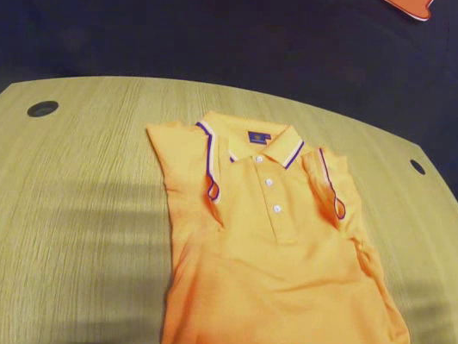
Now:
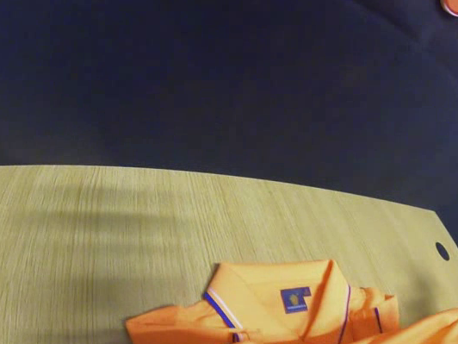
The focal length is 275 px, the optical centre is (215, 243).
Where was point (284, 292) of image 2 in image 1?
[251, 133]
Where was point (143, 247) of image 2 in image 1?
[165, 106]
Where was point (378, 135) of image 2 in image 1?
[329, 60]
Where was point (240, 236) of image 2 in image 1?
[226, 109]
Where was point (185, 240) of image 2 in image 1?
[191, 107]
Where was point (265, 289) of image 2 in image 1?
[238, 128]
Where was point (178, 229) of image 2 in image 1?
[187, 102]
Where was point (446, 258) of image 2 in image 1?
[421, 172]
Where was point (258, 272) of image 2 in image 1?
[235, 120]
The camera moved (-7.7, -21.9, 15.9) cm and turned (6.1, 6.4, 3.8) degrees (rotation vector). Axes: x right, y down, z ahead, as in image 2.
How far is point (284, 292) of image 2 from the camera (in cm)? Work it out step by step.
In image 1: (251, 133)
Lens distortion: too large to triangulate
Estimated depth ≈ 28.2 cm
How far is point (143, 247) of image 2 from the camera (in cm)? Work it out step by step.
In image 1: (165, 106)
Lens distortion: too large to triangulate
Estimated depth ≈ 26.9 cm
